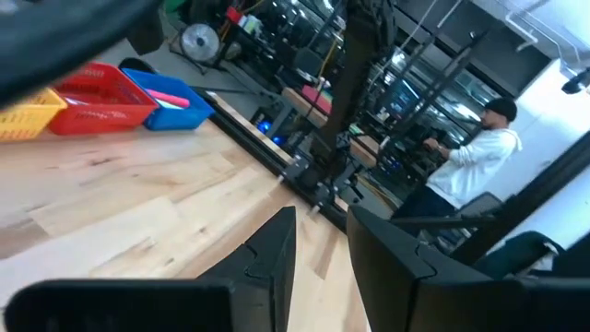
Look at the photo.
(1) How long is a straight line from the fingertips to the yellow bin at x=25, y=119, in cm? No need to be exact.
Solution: 36
